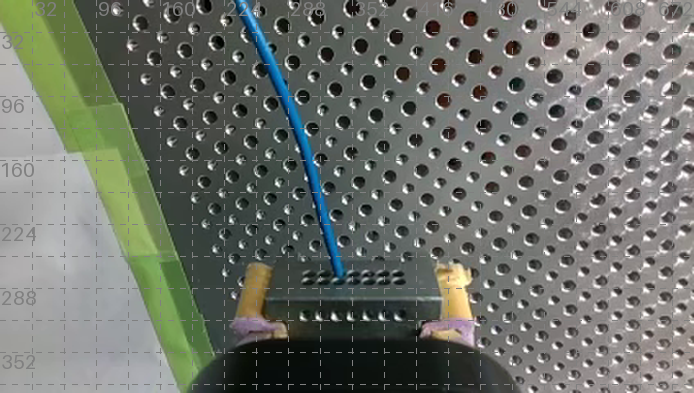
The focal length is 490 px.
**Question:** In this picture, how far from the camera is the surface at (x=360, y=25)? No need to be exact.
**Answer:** Roughly 27 cm

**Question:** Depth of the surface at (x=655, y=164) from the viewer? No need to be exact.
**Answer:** Roughly 29 cm

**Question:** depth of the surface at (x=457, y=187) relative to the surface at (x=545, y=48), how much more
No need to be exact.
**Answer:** Roughly 4 cm

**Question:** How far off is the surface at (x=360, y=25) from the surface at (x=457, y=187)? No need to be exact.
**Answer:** Roughly 11 cm

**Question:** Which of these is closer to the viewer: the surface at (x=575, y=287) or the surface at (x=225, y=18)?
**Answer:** The surface at (x=225, y=18)

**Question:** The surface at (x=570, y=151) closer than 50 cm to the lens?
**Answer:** Yes

